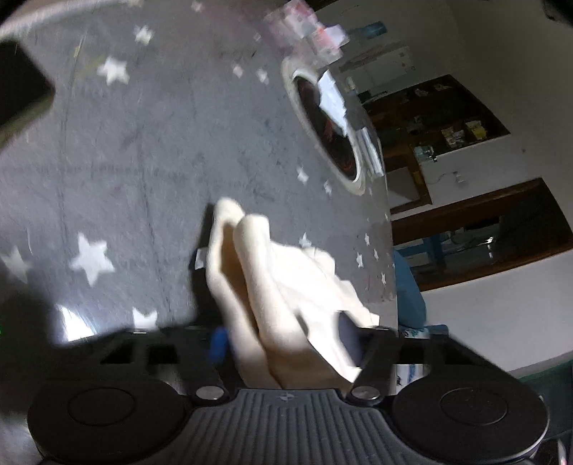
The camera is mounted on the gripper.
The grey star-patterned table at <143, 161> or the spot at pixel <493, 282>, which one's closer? The grey star-patterned table at <143, 161>.
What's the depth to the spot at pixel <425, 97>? 370.5 cm.
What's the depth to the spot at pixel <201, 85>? 20.9 cm.
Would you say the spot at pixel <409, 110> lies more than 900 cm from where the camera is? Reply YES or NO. NO.
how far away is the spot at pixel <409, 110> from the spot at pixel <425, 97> 41.9 cm.
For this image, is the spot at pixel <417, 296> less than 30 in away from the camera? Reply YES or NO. NO.
